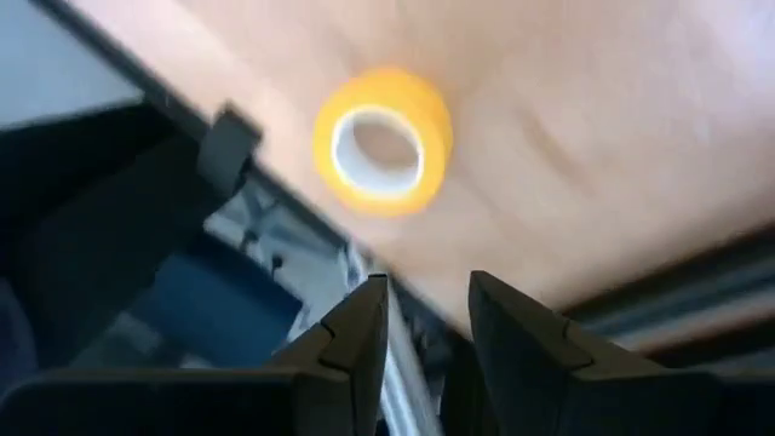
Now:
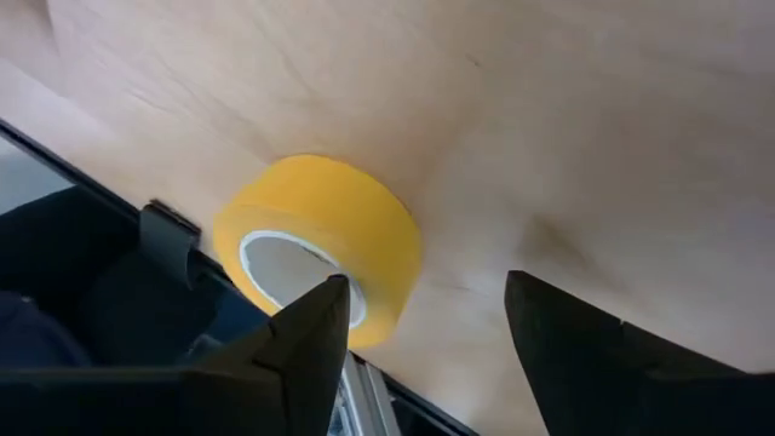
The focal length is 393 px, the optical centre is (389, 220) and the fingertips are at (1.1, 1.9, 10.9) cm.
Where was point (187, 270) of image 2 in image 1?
[236, 174]
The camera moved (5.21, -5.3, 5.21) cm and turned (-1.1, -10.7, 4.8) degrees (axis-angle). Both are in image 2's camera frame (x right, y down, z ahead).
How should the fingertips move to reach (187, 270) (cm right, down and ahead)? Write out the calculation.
Same point in image 1: (236, 174)
Lens distortion: small
With the camera's turn undone = (236, 174) rotated by (1.1, 10.7, -4.8) degrees = (312, 178)
Shift in x = 312 - 187 = 125 px
Pixels from centre = 312 - 389 = -77 px
Depth = (focal length * move right - pixels from centre * move ahead) / shift = (393 * 5.21 - (-77) * 5.21) / 125 = (2047.53 - (-401.17)) / 125 = 2448.7 / 125 = 19.6 cm
Right of the camera = (x - centre x) * depth / focal length = (187 - 389) * 19.6 / 393 = -10.1 cm
Down from the camera = (y - centre y) * depth / focal length = (270 - 220) * 19.6 / 393 = 2.5 cm
From the fingertips = (right, down, depth) - fingertips = (-10.1, 2.5, 19.6) - (1.1, 1.9, 10.9) = (-11.2, 0.6, 8.7) cm
Is that point where the fingertips would close? no
